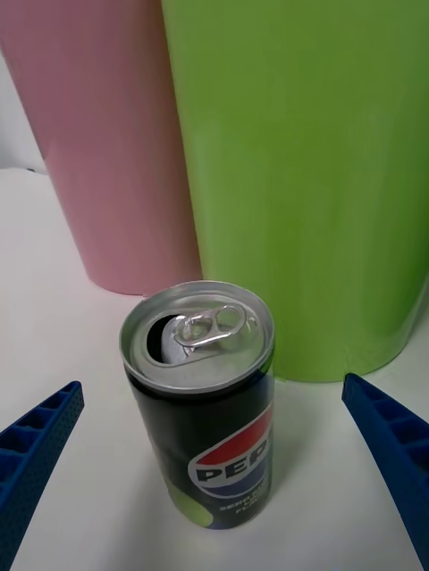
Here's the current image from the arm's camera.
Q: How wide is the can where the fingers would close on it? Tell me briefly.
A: I'd estimate 4.7 centimeters.
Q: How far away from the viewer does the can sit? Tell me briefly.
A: 10.2 centimeters, roughly.
